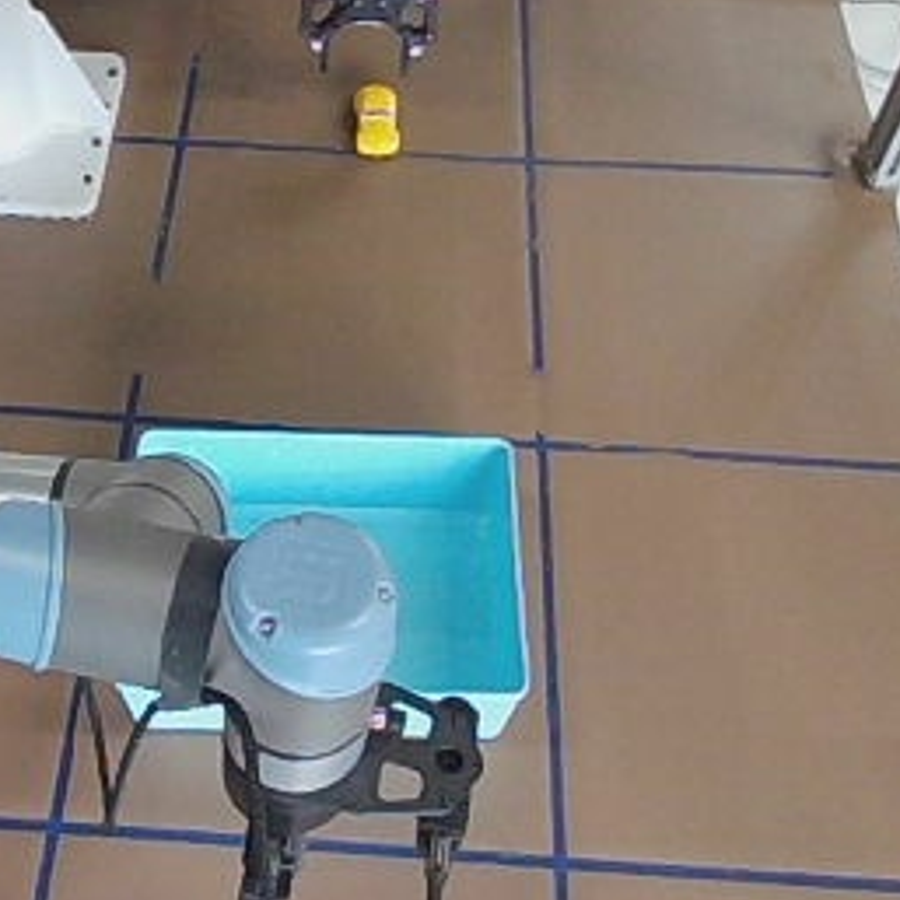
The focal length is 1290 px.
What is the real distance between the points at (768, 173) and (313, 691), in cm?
112.1
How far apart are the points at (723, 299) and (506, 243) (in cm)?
23.3
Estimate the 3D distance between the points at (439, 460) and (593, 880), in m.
0.37
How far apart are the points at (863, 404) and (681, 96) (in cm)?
46.9
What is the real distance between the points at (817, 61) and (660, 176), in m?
0.30
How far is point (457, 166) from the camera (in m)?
1.46
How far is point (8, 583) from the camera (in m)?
0.57
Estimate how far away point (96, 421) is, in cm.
125.5
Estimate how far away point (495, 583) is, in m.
1.15
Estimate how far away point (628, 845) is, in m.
1.01
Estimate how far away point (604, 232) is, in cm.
140.1
